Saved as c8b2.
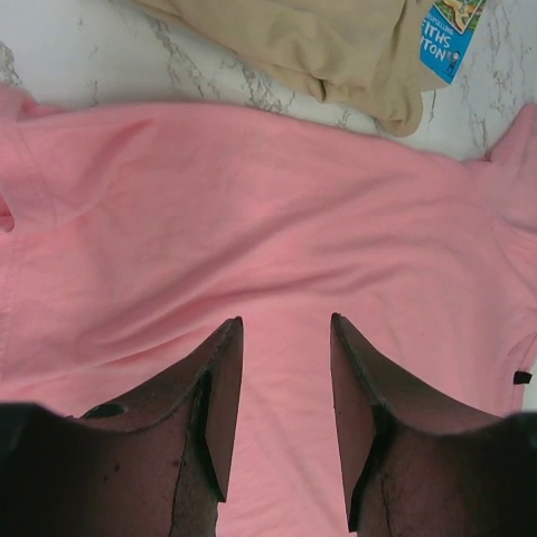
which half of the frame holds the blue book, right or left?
right
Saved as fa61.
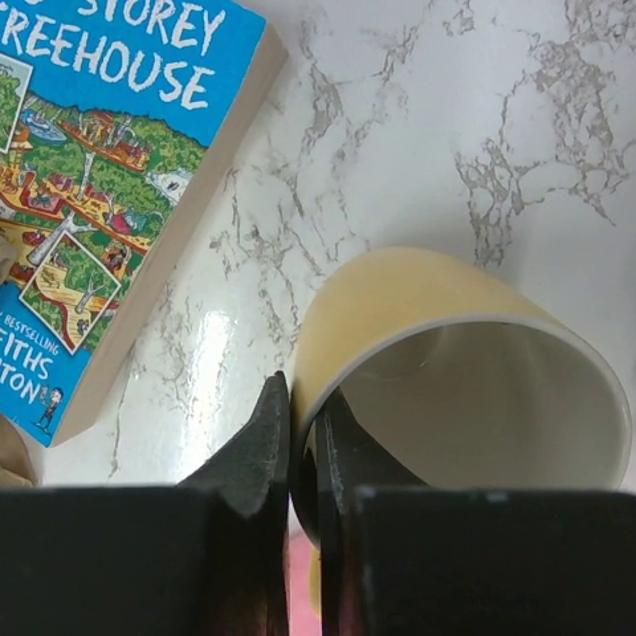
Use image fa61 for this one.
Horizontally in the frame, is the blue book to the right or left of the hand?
left
